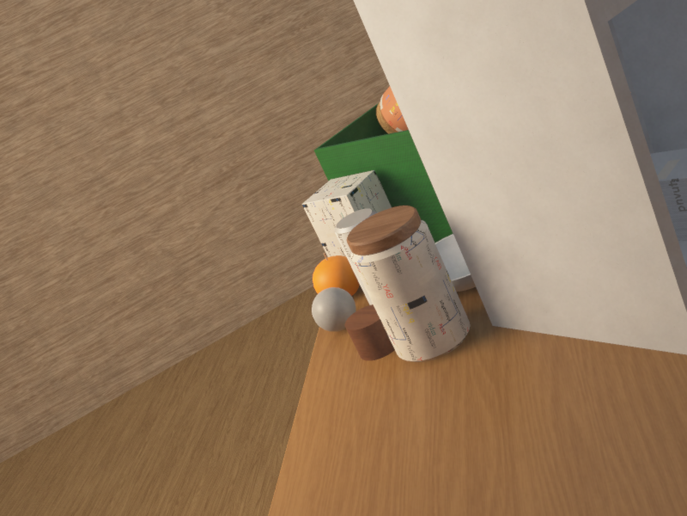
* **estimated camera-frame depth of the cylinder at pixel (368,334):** 0.906 meters.
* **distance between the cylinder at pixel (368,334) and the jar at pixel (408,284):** 0.104 meters.
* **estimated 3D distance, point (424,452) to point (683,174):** 0.364 meters.
